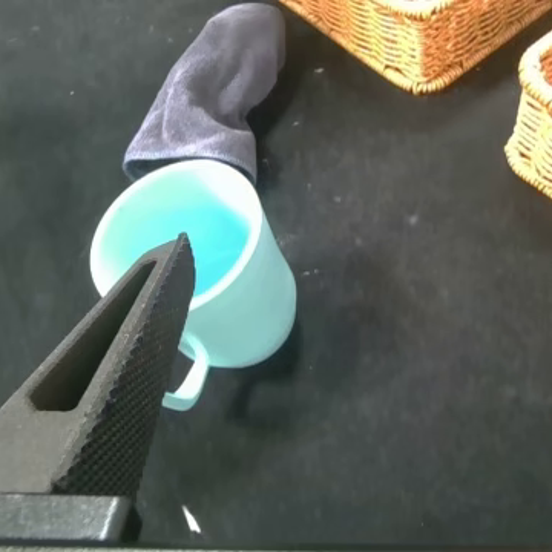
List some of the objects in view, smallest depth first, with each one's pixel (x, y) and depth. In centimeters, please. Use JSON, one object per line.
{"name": "light blue mug", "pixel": [243, 305], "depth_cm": 22.4}
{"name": "gray cloth", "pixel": [201, 108], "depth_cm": 33.3}

